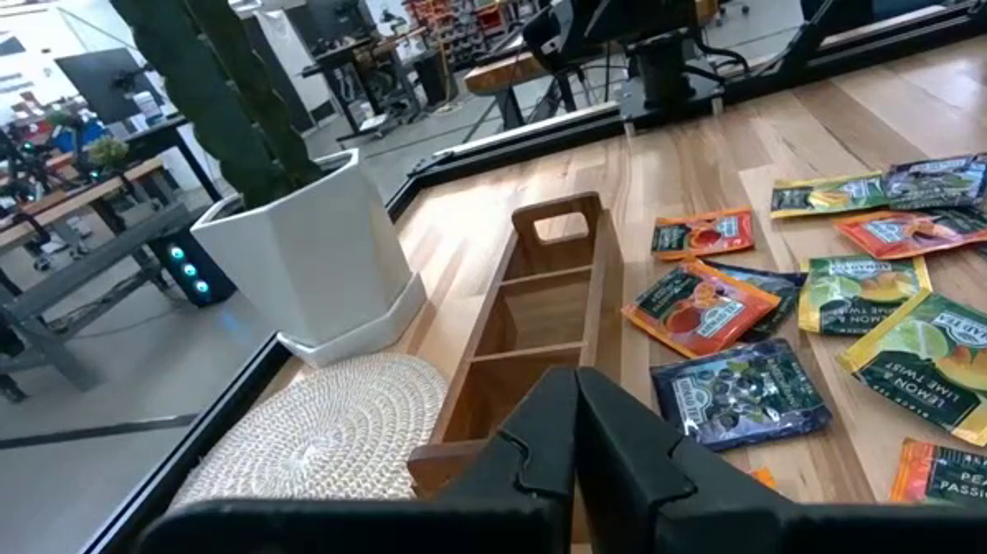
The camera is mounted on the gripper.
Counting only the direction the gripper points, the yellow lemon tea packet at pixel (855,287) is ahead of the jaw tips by 19.6 centimetres.
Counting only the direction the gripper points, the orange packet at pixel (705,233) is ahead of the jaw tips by 31.6 centimetres.
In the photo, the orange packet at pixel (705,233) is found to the right of the gripper.
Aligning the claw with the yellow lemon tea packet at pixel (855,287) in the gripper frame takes 17.7 centimetres right and 4.2 centimetres down.
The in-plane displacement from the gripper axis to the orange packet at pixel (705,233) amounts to 12.5 centimetres right and 3.7 centimetres down.
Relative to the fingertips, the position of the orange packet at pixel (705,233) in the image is higher.
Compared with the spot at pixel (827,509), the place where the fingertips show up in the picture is higher.
